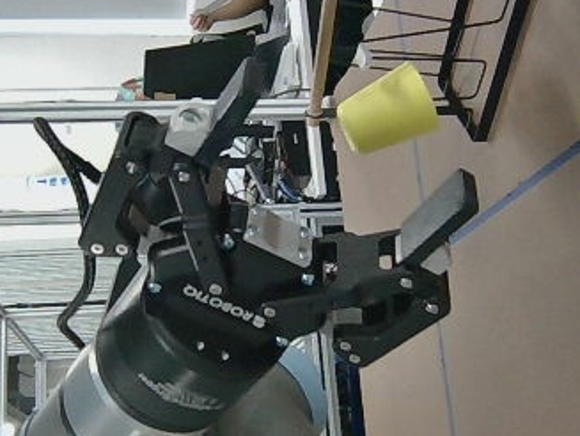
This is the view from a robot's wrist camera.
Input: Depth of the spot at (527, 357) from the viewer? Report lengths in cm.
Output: 82.0 centimeters
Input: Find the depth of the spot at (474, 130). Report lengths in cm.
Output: 91.1 centimeters
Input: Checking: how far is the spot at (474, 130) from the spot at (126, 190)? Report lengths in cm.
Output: 58.9 centimeters
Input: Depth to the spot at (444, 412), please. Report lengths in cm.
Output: 104.6 centimeters
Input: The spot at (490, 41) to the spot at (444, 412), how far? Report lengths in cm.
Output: 46.4 centimeters
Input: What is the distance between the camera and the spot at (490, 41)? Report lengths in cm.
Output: 86.7 centimeters
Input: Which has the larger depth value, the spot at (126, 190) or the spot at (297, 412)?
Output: the spot at (297, 412)
